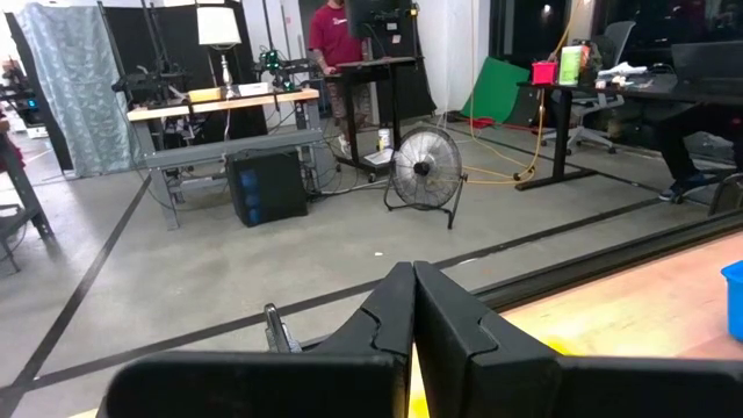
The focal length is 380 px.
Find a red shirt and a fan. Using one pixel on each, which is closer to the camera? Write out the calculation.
Red shirt: pixel (331, 40), depth ≈ 299.2 cm
Fan: pixel (426, 175), depth ≈ 232.3 cm
Depths: 232.3 < 299.2
Closer: fan
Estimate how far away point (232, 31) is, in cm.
236.8
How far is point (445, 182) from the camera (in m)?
2.269
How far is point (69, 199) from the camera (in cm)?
339.8
